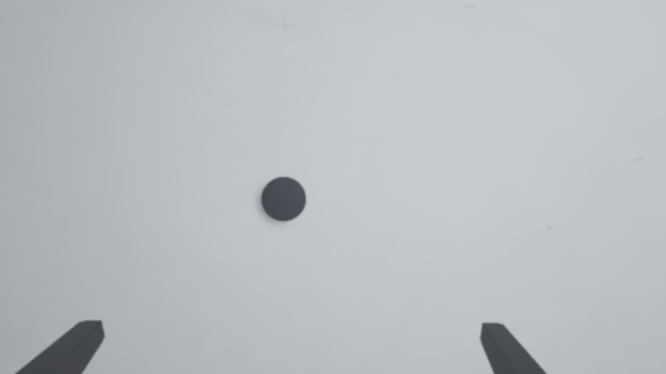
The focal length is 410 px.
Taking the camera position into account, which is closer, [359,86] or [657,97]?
[359,86]

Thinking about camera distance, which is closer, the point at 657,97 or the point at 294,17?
the point at 294,17

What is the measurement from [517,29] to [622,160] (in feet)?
0.347

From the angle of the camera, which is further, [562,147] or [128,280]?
[562,147]

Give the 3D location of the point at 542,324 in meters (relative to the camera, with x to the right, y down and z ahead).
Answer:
(0.114, 0.075, 0.223)

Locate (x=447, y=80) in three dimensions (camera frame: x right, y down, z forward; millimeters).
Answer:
(65, -60, 230)

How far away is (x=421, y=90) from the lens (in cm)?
22.5

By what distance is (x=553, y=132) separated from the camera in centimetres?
24.5

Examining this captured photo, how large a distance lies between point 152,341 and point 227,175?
0.254 ft

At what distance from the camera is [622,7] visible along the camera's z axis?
27.7 centimetres

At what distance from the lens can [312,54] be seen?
0.691 ft

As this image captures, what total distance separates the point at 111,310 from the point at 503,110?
0.736ft

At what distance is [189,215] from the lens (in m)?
0.183

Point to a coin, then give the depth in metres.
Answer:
[283, 198], 0.193 metres

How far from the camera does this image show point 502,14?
24.8 cm

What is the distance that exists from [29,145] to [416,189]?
0.178 m

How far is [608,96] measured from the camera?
0.261 metres

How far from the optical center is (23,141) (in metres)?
0.170
